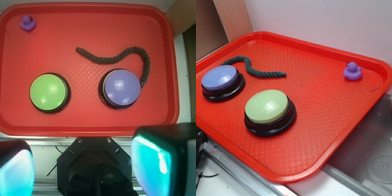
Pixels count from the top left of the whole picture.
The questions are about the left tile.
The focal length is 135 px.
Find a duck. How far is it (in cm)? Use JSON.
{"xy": [27, 23], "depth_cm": 28.3}
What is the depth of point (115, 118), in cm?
28.9
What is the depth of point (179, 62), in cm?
30.9
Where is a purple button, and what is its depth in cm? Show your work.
Position in the image: (121, 88)
Edge pixels: (104, 79), (138, 96)
Span in the image = √((138 − 104)² + (96 − 79)²) = 38 px
Real span ≈ 7.4 cm
Distance = focal length × real span / span in the image = 135 × 7.4 / 38 = 26.3 cm
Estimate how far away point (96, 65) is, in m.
0.30
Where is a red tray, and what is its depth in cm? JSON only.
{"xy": [82, 122], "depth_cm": 28.7}
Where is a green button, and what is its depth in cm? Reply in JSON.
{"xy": [48, 92], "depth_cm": 25.6}
